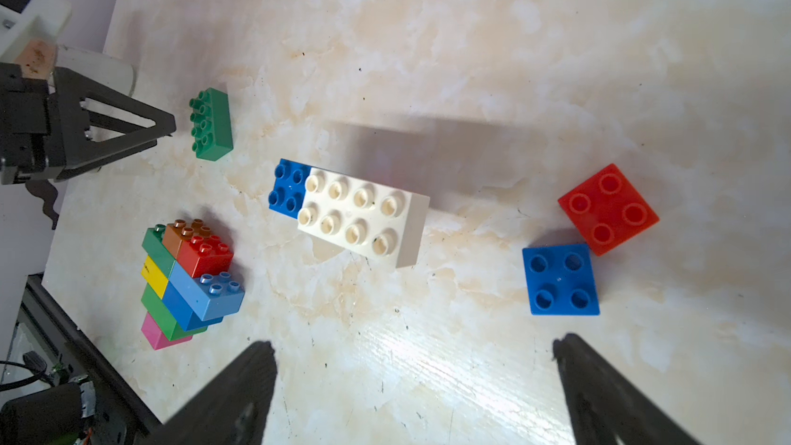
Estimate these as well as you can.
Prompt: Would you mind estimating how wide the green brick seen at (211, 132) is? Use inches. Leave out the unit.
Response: 1.5

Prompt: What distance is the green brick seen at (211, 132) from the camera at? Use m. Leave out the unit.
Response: 0.328

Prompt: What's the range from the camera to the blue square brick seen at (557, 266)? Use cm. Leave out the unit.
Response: 16.5

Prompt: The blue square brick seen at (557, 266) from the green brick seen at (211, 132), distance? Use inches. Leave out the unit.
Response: 13.4

